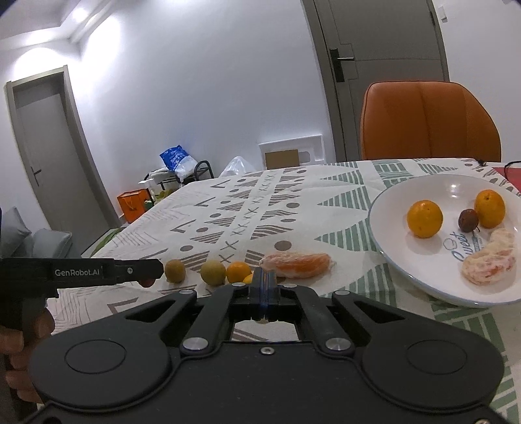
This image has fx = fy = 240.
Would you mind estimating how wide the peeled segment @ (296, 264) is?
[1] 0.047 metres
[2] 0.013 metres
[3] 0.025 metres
3
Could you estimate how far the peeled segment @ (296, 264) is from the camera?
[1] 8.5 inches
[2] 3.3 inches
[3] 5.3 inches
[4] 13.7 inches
1
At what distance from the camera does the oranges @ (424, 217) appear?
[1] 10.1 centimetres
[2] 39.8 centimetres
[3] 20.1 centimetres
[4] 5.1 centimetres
3
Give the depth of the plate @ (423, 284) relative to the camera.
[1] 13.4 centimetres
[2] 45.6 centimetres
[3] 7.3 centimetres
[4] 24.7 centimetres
1
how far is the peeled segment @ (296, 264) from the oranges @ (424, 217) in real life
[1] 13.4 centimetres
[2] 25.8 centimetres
1
